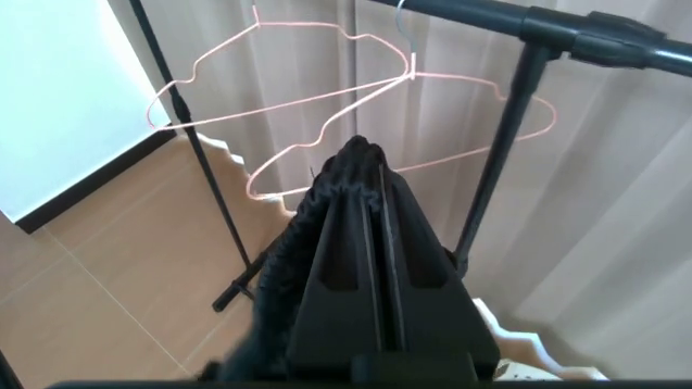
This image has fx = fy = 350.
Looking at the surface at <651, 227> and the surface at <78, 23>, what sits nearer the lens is the surface at <651, 227>.
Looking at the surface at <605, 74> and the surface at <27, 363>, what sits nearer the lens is the surface at <605, 74>.
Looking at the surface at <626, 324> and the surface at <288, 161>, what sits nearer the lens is the surface at <626, 324>.
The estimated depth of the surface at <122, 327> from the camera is one hundred thirty-six centimetres.
